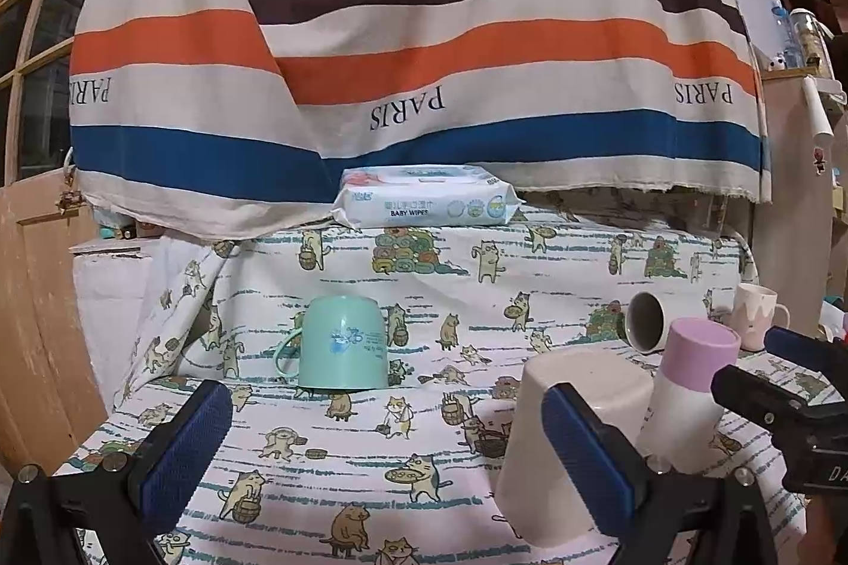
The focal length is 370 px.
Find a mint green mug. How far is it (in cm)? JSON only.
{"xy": [344, 329], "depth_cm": 33.6}
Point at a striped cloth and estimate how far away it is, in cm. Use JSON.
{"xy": [274, 92], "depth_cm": 34.3}
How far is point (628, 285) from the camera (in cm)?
43.7
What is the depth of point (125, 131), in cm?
32.7
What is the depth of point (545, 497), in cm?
15.3
